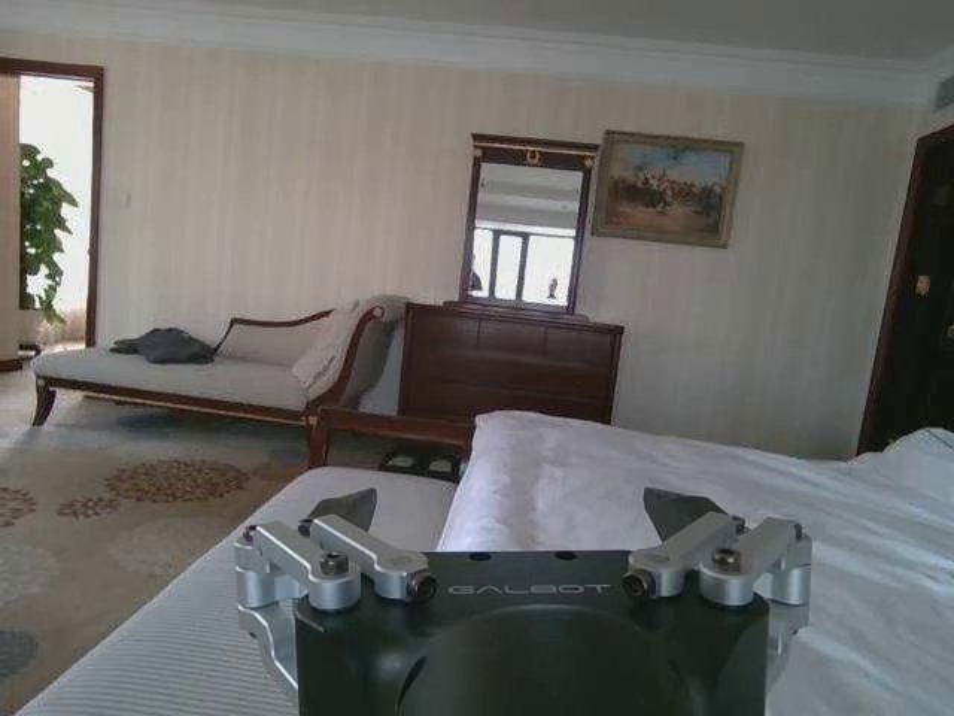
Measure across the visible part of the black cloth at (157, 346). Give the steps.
True span ≈ 56.2 cm
Edge pixels: (112, 346), (210, 346)
Span in pixels = 210 - 112 = 98 px
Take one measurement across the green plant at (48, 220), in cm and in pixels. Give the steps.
True span ≈ 125.4 cm
Edge pixels: (48, 158), (48, 319)
Span in pixels = 319 - 158 = 161 px
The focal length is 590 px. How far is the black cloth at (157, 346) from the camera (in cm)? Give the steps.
Distance from the camera = focal length * true span / span in pixels = 590 * 56.2 / 98 = 338.3 cm
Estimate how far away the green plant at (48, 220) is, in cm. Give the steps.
Distance from the camera = focal length * true span / span in pixels = 590 * 125.4 / 161 = 459.5 cm
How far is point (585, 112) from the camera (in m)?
3.42
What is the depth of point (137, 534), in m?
2.02
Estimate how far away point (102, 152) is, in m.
3.59
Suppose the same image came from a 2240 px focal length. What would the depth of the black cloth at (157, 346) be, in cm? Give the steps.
Distance from the camera = focal length * true span / span in pixels = 2240 * 56.2 / 98 = 1284.6 cm
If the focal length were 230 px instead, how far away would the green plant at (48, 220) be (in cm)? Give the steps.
Distance from the camera = focal length * true span / span in pixels = 230 * 125.4 / 161 = 179.1 cm
